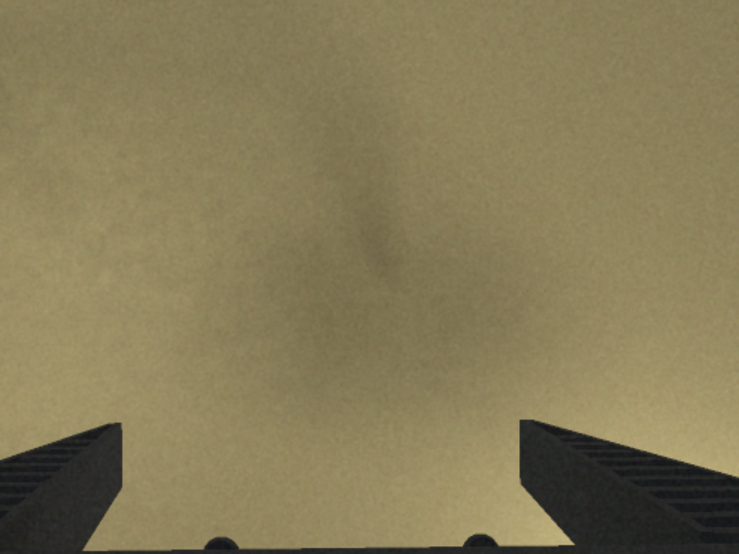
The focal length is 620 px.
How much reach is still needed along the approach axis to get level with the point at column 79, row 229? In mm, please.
78 mm
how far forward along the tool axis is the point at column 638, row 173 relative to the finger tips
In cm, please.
4.2 cm
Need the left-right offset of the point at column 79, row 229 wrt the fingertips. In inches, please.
3.4 in to the left
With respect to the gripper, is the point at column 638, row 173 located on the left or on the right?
right
